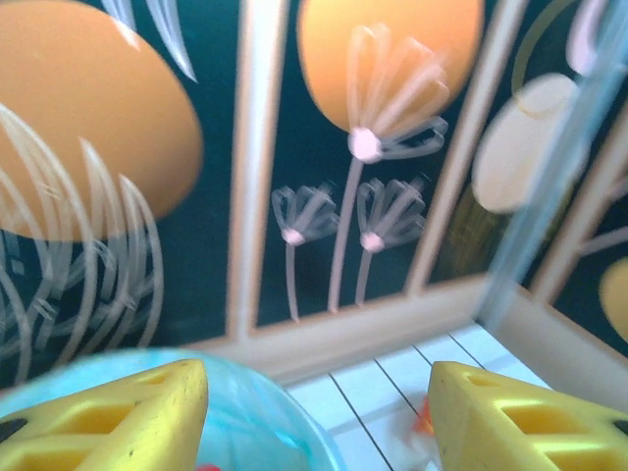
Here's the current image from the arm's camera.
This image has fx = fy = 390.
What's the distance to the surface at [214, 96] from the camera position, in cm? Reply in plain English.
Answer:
The range from the camera to the surface at [214, 96] is 40.4 cm.
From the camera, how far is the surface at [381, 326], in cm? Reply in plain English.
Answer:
Measured from the camera, the surface at [381, 326] is 76.8 cm away.
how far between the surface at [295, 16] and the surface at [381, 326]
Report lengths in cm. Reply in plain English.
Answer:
In the real scene, the surface at [295, 16] and the surface at [381, 326] are separated by 56.8 cm, point to point.
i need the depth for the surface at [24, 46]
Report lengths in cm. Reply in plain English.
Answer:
Seen from the camera, the surface at [24, 46] lies at a depth of 31.6 cm.
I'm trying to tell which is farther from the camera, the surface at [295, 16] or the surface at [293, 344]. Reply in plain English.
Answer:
Out of the surface at [295, 16] and the surface at [293, 344], the one further from the camera is the surface at [293, 344].
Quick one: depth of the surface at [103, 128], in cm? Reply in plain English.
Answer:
From the viewpoint of this photo, the surface at [103, 128] is 37.2 cm away.
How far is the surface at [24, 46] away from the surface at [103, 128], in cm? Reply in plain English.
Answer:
The real-world distance between the surface at [24, 46] and the surface at [103, 128] is approximately 8.3 cm.
